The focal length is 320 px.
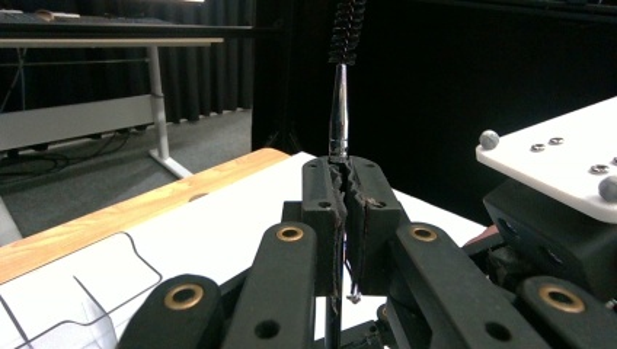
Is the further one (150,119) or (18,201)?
(150,119)

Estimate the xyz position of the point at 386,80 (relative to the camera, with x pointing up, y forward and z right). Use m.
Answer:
(0.356, 1.194, 0.301)

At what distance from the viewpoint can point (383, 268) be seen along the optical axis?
0.266 ft

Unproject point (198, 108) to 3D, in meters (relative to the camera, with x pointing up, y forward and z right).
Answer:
(0.491, 2.340, -0.806)

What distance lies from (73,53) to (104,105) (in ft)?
1.150

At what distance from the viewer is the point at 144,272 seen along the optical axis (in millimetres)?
358

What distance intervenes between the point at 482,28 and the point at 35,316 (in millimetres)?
1149

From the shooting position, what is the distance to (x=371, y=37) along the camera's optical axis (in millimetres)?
1195

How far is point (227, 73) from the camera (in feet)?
7.876

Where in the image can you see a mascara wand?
[339,109]

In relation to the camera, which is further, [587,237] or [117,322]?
[117,322]

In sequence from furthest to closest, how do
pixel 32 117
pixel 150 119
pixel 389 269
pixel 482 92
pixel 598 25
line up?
pixel 150 119
pixel 32 117
pixel 482 92
pixel 598 25
pixel 389 269

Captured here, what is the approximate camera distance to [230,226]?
0.450 m

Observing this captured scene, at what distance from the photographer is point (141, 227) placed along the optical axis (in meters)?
0.423

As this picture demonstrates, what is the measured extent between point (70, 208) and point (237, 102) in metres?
1.517

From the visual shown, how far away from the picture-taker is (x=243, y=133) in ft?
7.553

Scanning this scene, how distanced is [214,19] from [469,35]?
1.768m

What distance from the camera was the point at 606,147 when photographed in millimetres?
114
